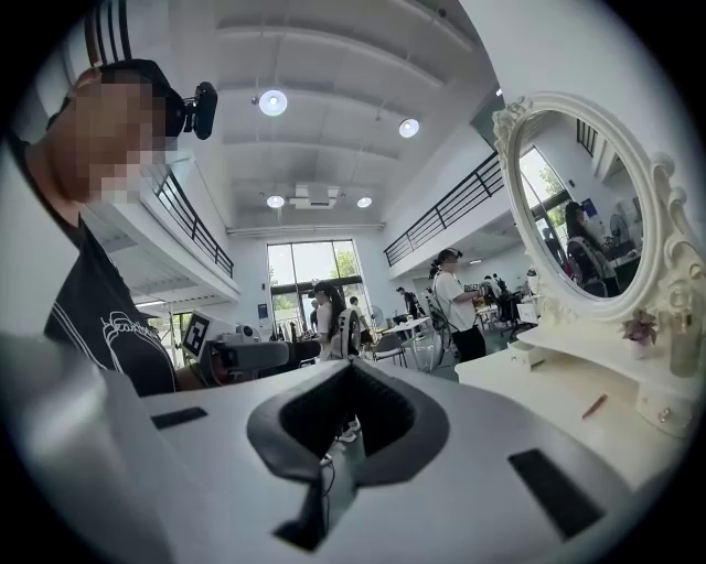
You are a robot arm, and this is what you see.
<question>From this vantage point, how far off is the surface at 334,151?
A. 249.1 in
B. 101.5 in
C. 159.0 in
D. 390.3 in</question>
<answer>C</answer>
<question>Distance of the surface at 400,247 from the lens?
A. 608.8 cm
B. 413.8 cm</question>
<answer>A</answer>
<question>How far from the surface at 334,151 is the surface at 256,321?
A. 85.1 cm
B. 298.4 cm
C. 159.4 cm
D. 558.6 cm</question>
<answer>D</answer>
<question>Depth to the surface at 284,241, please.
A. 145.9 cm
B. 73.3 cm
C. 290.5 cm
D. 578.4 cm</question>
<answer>D</answer>
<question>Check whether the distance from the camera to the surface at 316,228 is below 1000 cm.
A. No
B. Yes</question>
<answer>B</answer>
